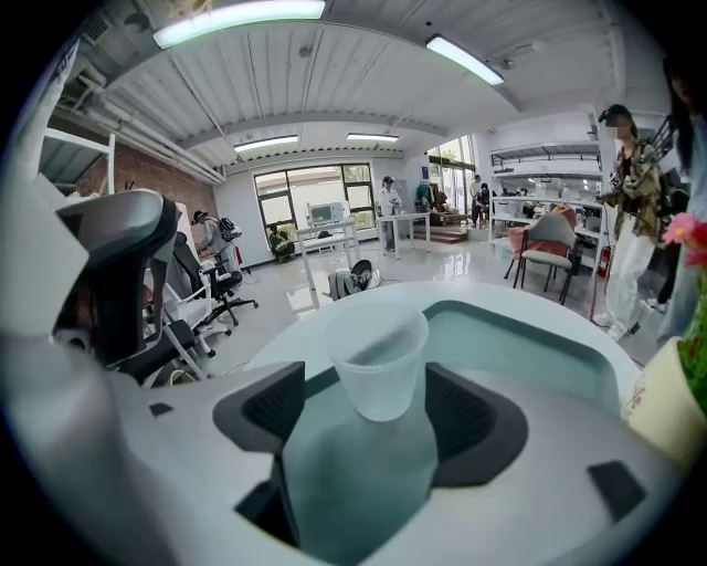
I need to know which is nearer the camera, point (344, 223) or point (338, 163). point (344, 223)
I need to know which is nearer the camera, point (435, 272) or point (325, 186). point (435, 272)
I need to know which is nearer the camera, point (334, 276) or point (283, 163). point (334, 276)
